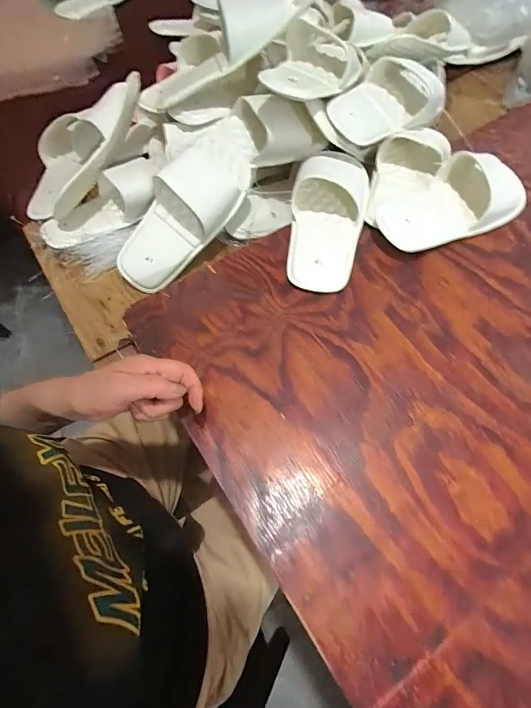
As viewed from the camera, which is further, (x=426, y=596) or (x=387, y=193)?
(x=387, y=193)

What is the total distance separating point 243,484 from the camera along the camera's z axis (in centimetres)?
35.4

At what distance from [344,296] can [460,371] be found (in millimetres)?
152

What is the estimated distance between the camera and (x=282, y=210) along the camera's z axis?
57.0 cm

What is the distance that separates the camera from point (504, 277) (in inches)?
17.93

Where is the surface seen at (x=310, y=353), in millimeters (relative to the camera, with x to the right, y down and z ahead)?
(50, 0, 414)

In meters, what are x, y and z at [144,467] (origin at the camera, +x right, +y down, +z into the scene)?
(-0.179, 0.168, 0.550)

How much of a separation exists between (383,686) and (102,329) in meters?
0.469

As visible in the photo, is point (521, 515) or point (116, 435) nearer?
point (521, 515)

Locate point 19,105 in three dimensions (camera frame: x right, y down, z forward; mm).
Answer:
(-525, -529, 793)

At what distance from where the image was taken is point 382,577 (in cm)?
31.6

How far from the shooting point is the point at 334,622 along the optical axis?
303mm

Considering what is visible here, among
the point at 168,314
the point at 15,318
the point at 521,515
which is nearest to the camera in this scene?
the point at 521,515

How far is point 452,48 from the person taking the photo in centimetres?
59.1

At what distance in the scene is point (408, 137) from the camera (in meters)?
0.522

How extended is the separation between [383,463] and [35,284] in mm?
1411

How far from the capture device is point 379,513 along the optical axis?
0.339 meters

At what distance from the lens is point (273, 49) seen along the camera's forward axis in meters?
0.535

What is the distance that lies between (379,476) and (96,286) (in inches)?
17.82

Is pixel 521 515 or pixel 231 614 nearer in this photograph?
pixel 521 515

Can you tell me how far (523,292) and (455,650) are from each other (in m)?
0.379

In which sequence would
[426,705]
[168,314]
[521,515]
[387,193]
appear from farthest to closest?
[387,193] > [168,314] > [521,515] > [426,705]

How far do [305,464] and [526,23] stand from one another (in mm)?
831
